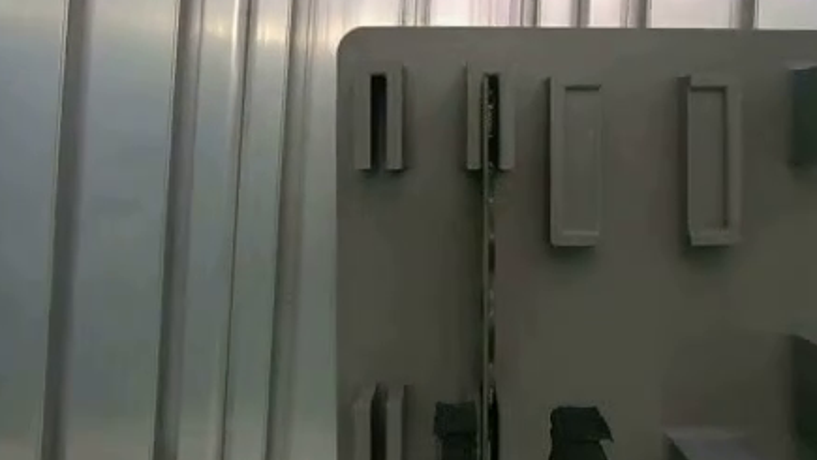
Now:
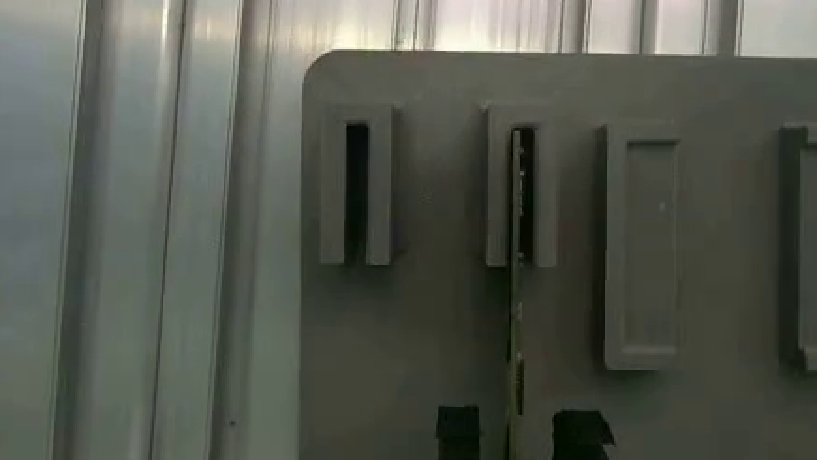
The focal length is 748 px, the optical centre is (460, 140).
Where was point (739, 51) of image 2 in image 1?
[649, 24]
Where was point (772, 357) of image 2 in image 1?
[673, 241]
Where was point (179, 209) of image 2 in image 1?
[249, 143]
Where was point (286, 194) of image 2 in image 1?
[326, 131]
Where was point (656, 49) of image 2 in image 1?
[589, 24]
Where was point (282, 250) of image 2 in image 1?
[324, 171]
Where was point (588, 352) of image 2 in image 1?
[542, 238]
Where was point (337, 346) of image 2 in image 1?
[364, 237]
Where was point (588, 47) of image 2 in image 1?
[540, 24]
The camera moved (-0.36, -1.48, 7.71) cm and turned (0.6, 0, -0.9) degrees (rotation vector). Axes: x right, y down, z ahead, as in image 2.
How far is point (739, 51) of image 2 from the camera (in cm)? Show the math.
Same point in image 1: (649, 24)
Lens distortion: small
Corrected for the turn = (649, 24) rotated by (-0.6, 0, 0.9) degrees = (650, 35)
Shift in x = 650 − 739 = -89 px
Pixels from centre = 650 − 460 = 190 px
Depth = (focal length × move right − pixels from centre × move ahead) ÷ shift = (748 × (-0.36) − 190 × 7.71) ÷ (-89) = (-269.28 − 1464.9) ÷ (-89) = -1734.18 ÷ (-89) = 19.5 cm
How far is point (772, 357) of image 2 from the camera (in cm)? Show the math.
Same point in image 1: (673, 241)
Lens distortion: small
Corrected for the turn = (673, 241) rotated by (-0.6, 0, 0.9) degrees = (672, 252)
Shift in y = 252 − 357 = -105 px
Pixels from centre = 252 − 140 = 112 px
Depth = (focal length × move down − pixels from centre × move ahead) ÷ shift = (748 × (-1.48) − 112 × 7.71) ÷ (-105) = (-1107.04 − 863.52) ÷ (-105) = -1970.56 ÷ (-105) = 18.8 cm
